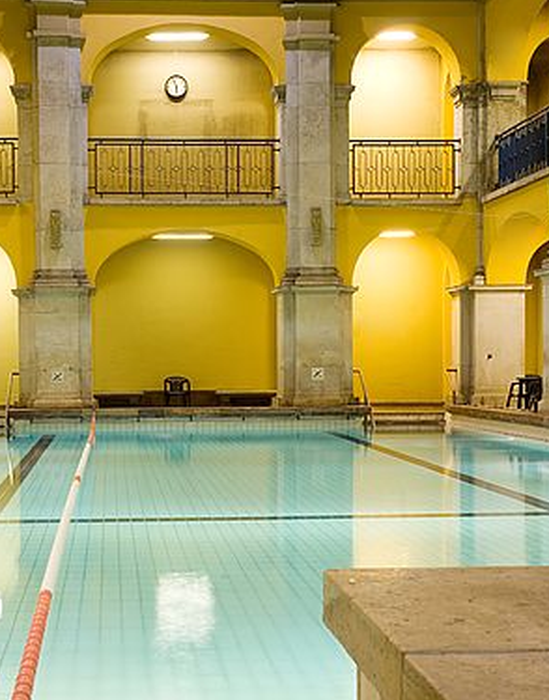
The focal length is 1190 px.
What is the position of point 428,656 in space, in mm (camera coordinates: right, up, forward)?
(274, -545, 2107)

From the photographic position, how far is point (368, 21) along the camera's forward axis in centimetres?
2460

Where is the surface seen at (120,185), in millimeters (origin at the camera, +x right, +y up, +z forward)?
(-3479, 3705, 27011)

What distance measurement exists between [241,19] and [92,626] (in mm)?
20021

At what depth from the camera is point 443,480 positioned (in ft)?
44.3

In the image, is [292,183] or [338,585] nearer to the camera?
[338,585]

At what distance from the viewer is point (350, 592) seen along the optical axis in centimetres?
268

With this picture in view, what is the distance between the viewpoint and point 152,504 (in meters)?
11.3

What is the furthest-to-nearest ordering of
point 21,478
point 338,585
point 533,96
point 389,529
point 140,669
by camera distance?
point 533,96 > point 21,478 > point 389,529 > point 140,669 > point 338,585

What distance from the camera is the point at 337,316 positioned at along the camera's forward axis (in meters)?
24.3

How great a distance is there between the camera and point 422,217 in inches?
978

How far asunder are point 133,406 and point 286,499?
50.0 ft

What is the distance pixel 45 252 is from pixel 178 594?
57.4 feet

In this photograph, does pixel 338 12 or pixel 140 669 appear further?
pixel 338 12

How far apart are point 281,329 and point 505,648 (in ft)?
73.1

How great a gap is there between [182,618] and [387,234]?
70.0 feet

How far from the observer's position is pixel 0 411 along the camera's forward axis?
84.9ft

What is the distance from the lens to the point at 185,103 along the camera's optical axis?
27745mm

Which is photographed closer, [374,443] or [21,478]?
[21,478]

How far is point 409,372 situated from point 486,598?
2588 cm

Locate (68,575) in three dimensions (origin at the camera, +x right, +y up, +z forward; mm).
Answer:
(-1340, -1467, 7664)

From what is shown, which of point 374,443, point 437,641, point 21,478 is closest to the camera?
point 437,641

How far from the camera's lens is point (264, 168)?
88.8ft
